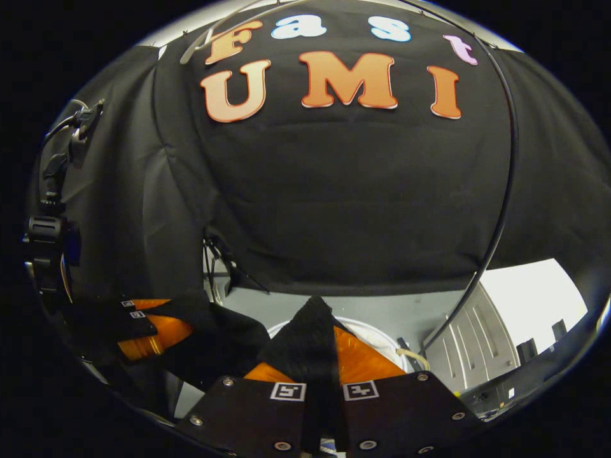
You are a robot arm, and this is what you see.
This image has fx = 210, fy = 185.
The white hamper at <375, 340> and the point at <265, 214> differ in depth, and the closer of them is the white hamper at <375, 340>.
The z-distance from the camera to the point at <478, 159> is 61.6 cm.
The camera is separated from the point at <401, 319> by 82.0 cm.
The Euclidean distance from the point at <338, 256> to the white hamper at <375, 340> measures 53.9 cm.
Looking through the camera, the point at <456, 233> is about 78.0 cm away.
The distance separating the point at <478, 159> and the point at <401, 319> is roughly 94.4 cm.
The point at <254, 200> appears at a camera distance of 86.5 cm.
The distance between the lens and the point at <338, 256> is 92.6 cm.
